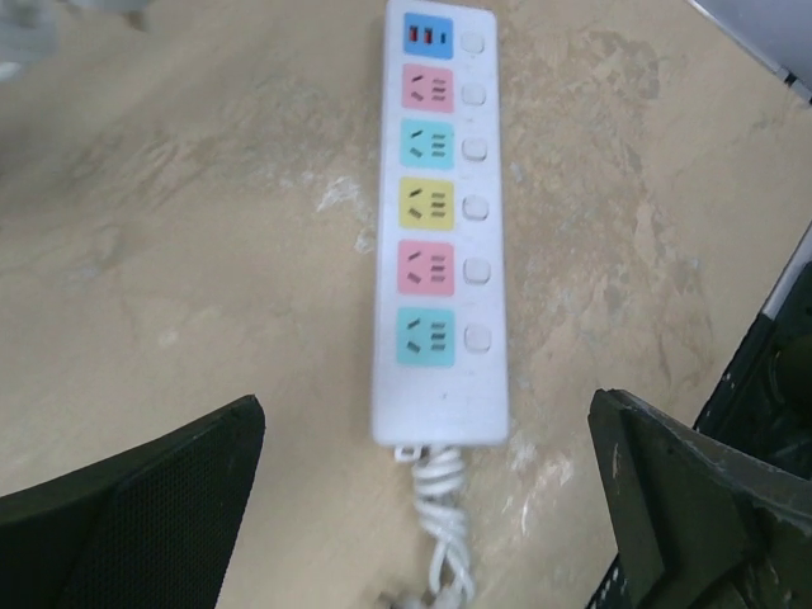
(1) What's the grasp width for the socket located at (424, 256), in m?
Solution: about 0.033 meters
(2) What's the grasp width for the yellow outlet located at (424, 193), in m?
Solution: about 0.033 meters
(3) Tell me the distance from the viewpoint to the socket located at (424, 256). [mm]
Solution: about 329 millimeters
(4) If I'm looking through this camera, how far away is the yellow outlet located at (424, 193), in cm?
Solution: about 34.0 centimeters
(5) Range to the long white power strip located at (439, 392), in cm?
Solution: about 30.9 centimeters
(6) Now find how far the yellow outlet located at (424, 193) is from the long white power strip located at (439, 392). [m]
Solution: about 0.124 meters
